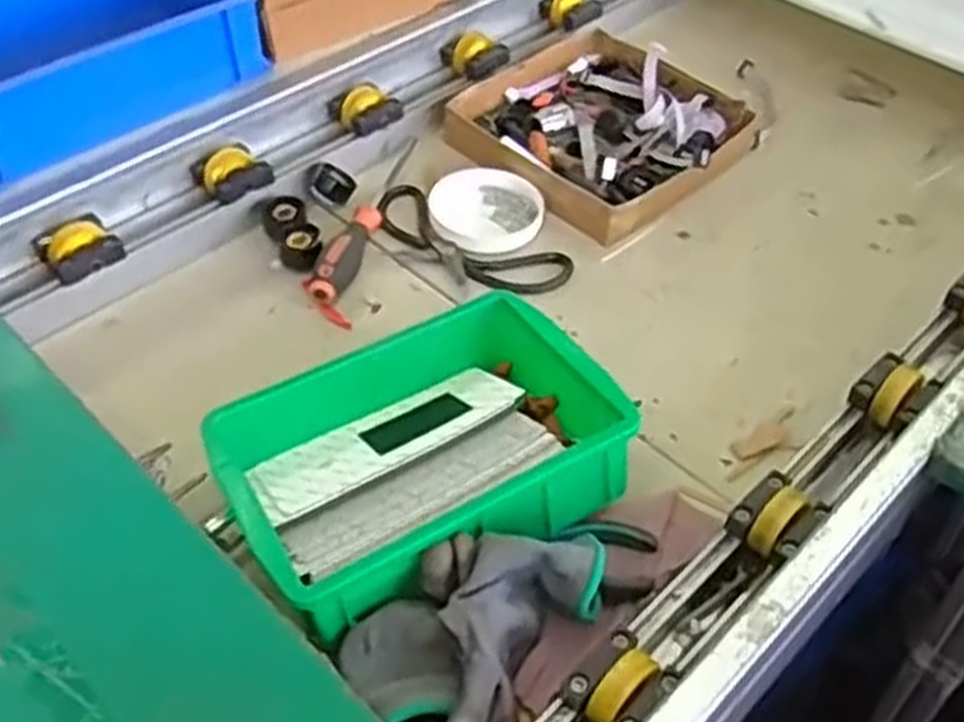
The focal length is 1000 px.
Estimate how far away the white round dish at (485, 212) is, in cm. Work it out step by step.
Edge pixels: (428, 211), (545, 211)
Real size ≈ 10.6 cm
Size in pixels = 545 - 428 = 117 px
Distance = focal length × real size / size in pixels = 1000 × 10.6 / 117 = 90.6 cm
